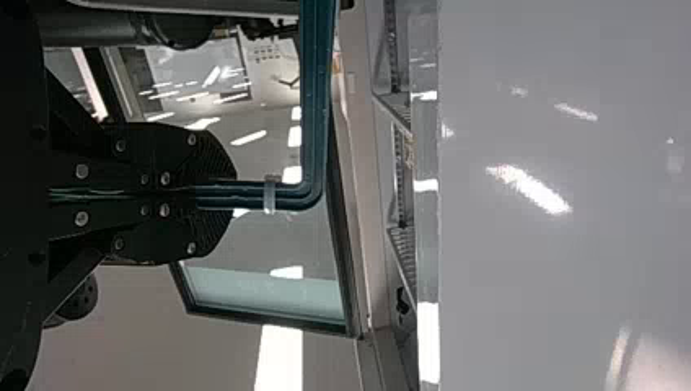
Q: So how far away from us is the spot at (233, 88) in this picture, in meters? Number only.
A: 0.809
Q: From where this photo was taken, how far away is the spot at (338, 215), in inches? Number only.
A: 30.6
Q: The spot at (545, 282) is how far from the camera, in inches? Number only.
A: 7.2
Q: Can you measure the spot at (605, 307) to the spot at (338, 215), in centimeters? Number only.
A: 61.3
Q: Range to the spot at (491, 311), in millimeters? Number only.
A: 195
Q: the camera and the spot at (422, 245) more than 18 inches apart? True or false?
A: false
